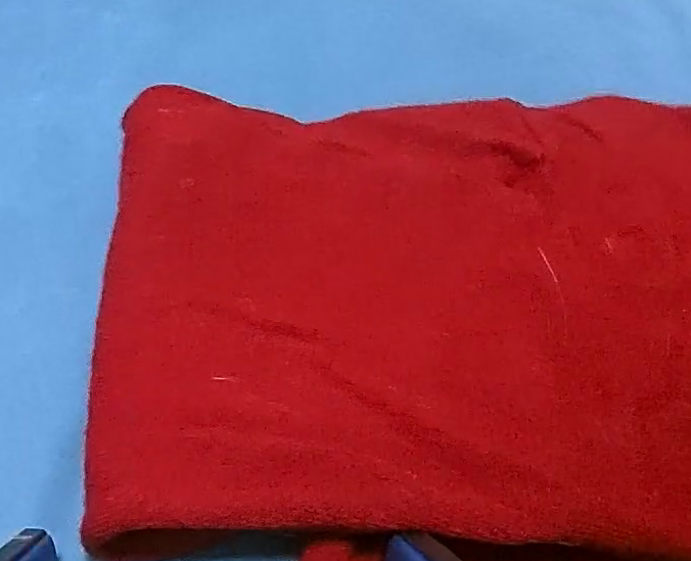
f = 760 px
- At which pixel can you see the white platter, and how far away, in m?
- The camera can't see the white platter from here.
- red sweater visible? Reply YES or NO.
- YES
